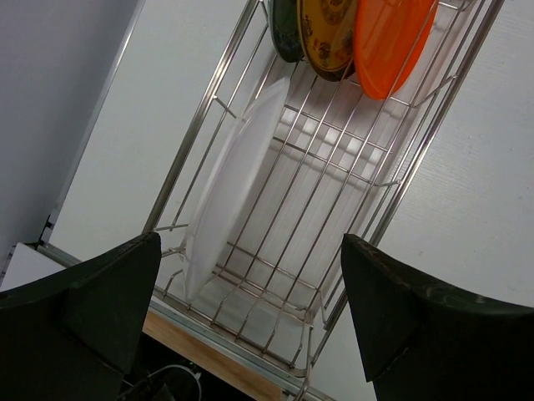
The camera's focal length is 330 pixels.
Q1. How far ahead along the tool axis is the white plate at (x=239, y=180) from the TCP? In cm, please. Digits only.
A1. 4.7

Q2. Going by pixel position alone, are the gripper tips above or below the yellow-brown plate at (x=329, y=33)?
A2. Below

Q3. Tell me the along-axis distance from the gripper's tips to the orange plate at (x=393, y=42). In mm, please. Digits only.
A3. 264

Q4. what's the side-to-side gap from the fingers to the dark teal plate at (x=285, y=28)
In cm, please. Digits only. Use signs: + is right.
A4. 2.6

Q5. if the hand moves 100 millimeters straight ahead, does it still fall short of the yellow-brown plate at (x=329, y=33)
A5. Yes

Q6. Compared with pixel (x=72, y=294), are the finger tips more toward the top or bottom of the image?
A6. Top

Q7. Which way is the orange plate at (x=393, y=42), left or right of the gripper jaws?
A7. right

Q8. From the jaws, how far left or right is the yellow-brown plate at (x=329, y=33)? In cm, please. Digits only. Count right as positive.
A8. 7.0

